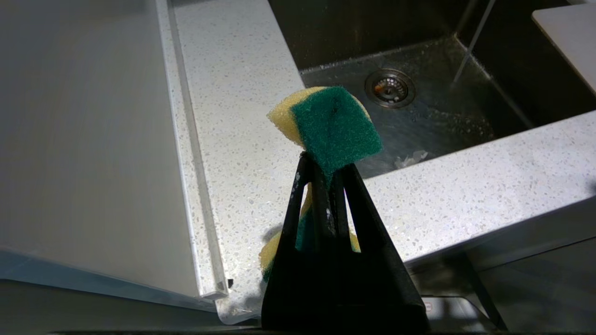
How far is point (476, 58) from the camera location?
712mm

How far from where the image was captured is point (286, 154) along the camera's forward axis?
1.128 ft

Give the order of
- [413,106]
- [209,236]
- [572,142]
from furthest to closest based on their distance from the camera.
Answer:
1. [413,106]
2. [572,142]
3. [209,236]

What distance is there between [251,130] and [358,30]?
1.436 feet

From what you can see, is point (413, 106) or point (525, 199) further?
point (413, 106)

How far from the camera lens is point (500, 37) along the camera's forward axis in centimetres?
64.4

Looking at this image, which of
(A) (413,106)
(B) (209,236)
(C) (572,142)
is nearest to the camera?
(B) (209,236)

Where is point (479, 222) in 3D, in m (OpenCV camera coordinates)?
(0.189, 0.053, 0.314)

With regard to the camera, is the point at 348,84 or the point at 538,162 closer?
the point at 538,162

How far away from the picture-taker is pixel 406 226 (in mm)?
307

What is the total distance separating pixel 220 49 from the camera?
1.311ft

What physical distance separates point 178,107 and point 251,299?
0.21 metres

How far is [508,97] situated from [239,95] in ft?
1.99

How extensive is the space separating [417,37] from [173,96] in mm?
618

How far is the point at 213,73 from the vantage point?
15.10 inches

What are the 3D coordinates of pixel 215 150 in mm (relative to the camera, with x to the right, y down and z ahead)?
(-94, -24, 346)

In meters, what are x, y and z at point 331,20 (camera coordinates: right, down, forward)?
(0.067, -0.307, 0.616)

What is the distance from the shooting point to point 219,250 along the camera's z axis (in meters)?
0.30

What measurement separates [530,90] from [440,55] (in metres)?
0.21

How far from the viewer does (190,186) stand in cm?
28.8

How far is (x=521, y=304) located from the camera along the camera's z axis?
2.701ft

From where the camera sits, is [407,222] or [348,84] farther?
[348,84]

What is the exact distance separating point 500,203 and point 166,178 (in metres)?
0.34
